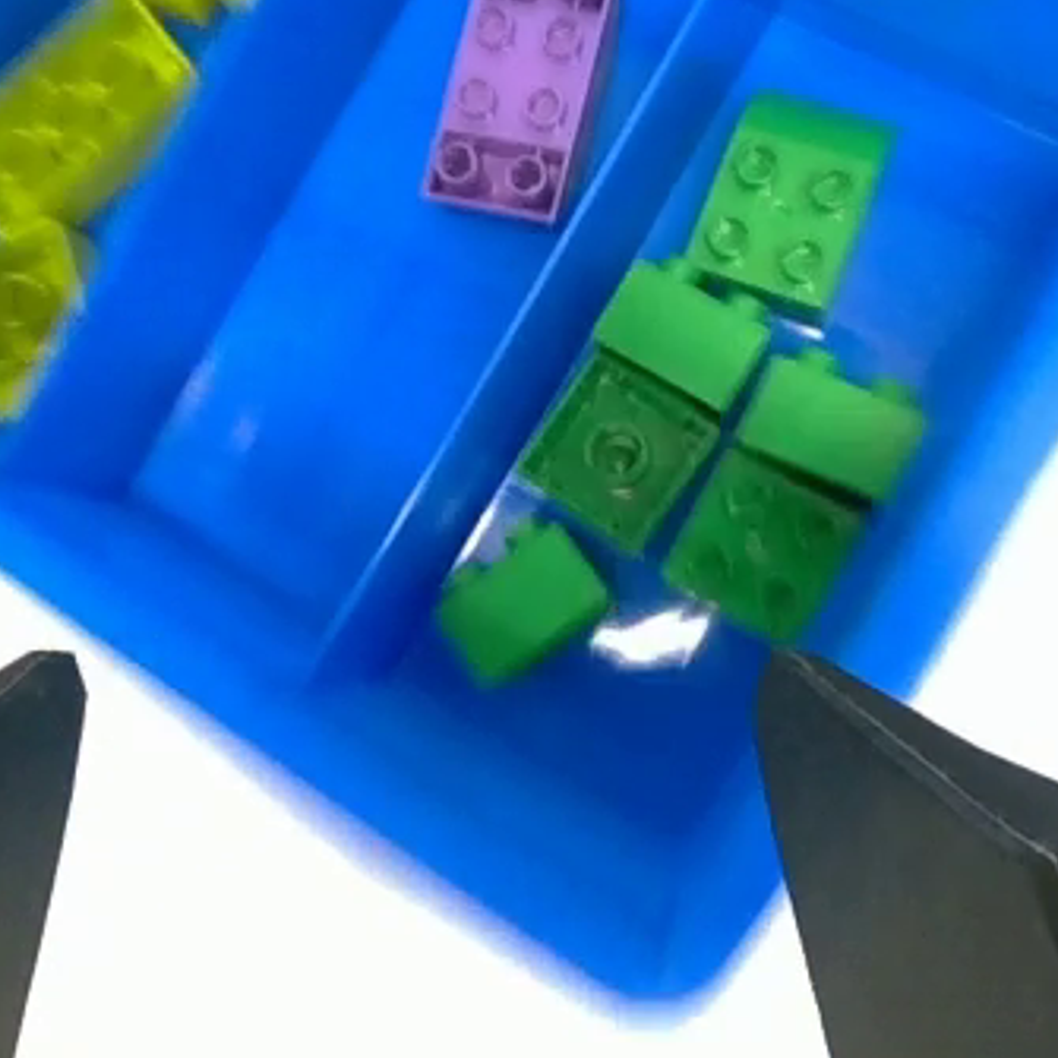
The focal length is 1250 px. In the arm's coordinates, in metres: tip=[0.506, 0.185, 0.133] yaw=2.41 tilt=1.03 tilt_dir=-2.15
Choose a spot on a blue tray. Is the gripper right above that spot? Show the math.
Blue tray: pixel (295, 393)
Going straight down, the gripper lands at: (568, 685)
Error right in the image ~ -0.066 m
Error up in the image ~ 0.072 m
Image right, in the arm's axes = (cos(yaw), sin(yaw)) = (cos(2.41), sin(2.41)) = (-0.744, 0.668)
Image up, in the arm's axes = (-sin(yaw), cos(yaw)) = (-0.668, -0.744)
Move = error right * image right + error up * image up = -0.066 * (-0.744, 0.668) + 0.072 * (-0.668, -0.744) = (0.001, -0.098) m
New position = tip + move = (0.506, 0.185) + (0.001, -0.098) = (0.507, 0.087) m
Length of the move = sqrt(0.001**2 + (-0.098)**2) = 0.098 m
Lined up (within 0.02 m)? 0.098 >= 0.02, so no
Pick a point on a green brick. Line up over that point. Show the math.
Green brick: pixel (513, 611)
Going straight down, the gripper lands at: (568, 685)
Error right in the image ~ -0.007 m
Error up in the image ~ 0.015 m
Image right, in the arm's axes = (cos(yaw), sin(yaw)) = (cos(2.41), sin(2.41)) = (-0.744, 0.668)
Image up, in the arm's axes = (-sin(yaw), cos(yaw)) = (-0.668, -0.744)
Move = error right * image right + error up * image up = -0.007 * (-0.744, 0.668) + 0.015 * (-0.668, -0.744) = (-0.005, -0.016) m
New position = tip + move = (0.506, 0.185) + (-0.005, -0.016) = (0.501, 0.169) m
Length of the move = sqrt((-0.005)**2 + (-0.016)**2) = 0.017 m
Lined up already (within 0.02 m)? 0.017 < 0.02, so yes
